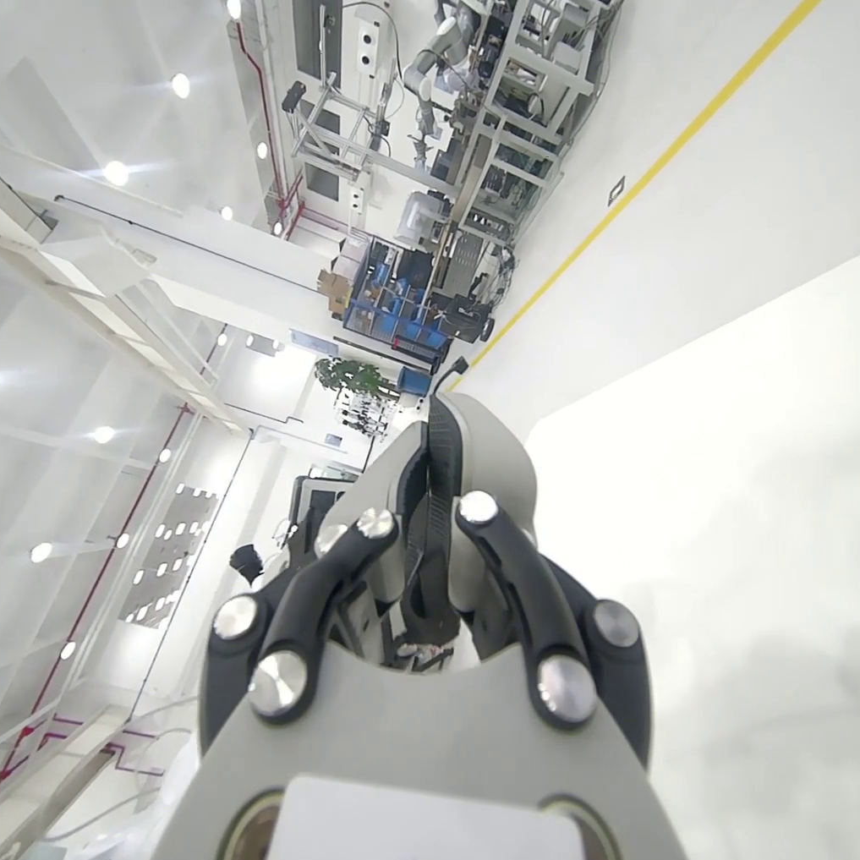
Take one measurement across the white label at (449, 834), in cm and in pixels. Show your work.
Actual size ≈ 3.6 cm
Endpoints: (274, 834), (579, 834)
Size in the image = 579 − 274 = 305 px
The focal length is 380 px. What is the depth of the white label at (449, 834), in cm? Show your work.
Depth = focal length × actual size ÷ size in the image = 380 × 3.6 ÷ 305 = 4.5 cm
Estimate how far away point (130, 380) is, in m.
5.233
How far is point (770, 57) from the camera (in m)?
1.333
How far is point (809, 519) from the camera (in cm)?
23.1
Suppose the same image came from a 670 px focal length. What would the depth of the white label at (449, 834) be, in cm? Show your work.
Depth = focal length × actual size ÷ size in the image = 670 × 3.6 ÷ 305 = 7.9 cm
